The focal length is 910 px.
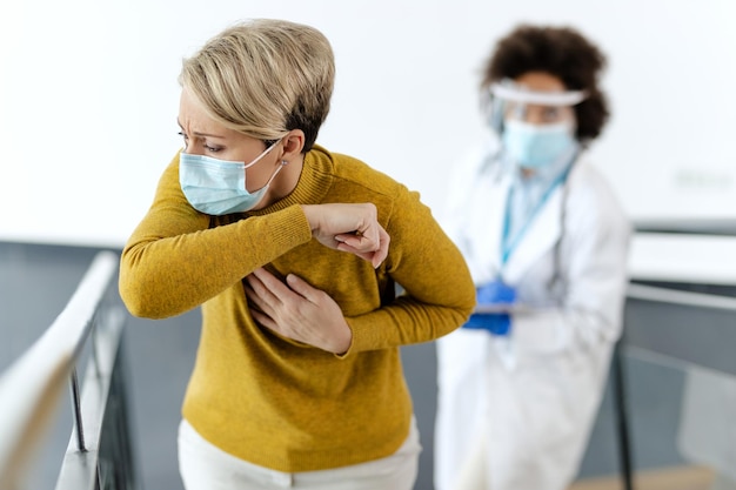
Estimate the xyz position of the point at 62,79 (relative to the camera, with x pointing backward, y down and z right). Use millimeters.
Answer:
(-1084, -198, -365)

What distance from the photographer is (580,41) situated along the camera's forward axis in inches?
77.2

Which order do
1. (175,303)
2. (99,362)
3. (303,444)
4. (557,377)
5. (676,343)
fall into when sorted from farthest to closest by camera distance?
(676,343) > (557,377) > (99,362) > (303,444) > (175,303)

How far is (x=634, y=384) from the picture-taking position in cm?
253

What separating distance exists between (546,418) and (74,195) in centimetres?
117

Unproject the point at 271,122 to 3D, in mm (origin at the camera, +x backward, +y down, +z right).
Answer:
(-862, -116, -92)

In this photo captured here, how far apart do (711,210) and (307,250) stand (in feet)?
6.37

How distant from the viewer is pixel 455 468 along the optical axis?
2.00 m

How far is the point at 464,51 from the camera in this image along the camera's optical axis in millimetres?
2256

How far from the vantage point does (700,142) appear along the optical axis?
257cm

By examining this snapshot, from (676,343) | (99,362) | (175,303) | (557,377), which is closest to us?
(175,303)

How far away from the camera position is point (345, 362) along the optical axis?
1.05 meters

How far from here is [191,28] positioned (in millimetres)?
991

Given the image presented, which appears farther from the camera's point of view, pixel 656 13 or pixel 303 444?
pixel 656 13

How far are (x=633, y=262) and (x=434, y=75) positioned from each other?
880 mm

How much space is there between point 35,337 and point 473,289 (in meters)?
0.74

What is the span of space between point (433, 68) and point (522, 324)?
662 mm

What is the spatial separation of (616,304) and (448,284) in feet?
3.32

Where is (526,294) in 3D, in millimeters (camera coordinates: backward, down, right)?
(-1926, 105, 336)

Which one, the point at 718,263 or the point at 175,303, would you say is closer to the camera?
the point at 175,303

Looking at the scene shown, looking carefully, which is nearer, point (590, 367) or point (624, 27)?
point (590, 367)

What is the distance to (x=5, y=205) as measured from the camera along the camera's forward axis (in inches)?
46.9

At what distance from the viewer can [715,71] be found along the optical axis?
2.54 meters
